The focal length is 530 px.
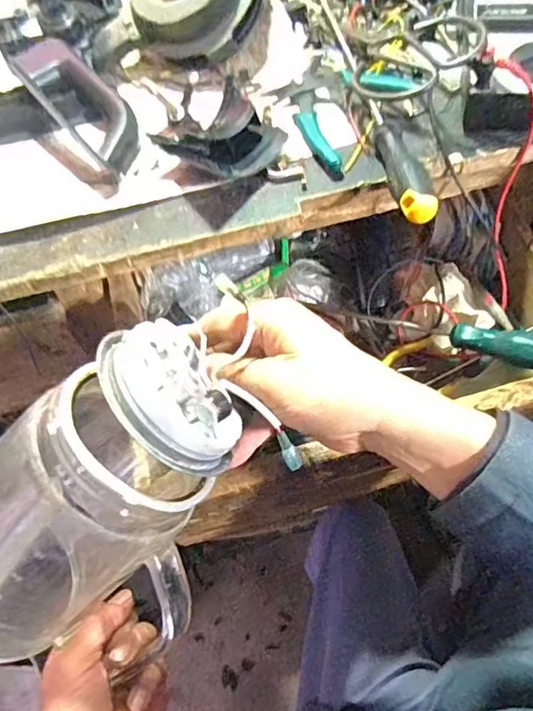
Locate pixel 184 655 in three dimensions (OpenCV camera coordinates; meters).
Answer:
(-0.155, 0.573, 0.971)

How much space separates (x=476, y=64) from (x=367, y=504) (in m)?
0.45

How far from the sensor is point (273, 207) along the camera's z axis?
430 millimetres

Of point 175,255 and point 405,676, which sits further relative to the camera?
point 405,676

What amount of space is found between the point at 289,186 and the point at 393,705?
0.47 meters

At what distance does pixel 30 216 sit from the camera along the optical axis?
452mm

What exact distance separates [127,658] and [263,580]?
2.452 feet

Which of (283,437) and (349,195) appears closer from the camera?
(283,437)

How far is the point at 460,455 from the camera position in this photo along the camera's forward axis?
28.2 centimetres

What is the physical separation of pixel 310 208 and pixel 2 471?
0.29 meters

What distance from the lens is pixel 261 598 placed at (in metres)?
1.01

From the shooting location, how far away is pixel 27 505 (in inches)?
11.26

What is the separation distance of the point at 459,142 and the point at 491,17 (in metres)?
0.10

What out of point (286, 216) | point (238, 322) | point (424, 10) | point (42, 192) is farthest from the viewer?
point (424, 10)

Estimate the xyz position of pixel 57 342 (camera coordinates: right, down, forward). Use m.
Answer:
(-0.199, -0.011, 0.520)

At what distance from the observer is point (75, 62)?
50.4cm

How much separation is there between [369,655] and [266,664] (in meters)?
0.54

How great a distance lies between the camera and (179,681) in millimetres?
948

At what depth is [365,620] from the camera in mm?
532

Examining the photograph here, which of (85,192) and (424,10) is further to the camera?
(424,10)

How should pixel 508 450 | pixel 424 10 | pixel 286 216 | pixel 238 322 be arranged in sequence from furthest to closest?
pixel 424 10 → pixel 286 216 → pixel 238 322 → pixel 508 450

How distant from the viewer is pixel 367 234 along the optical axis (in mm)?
591

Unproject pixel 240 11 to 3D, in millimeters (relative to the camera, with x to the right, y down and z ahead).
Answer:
(-21, -295, 485)
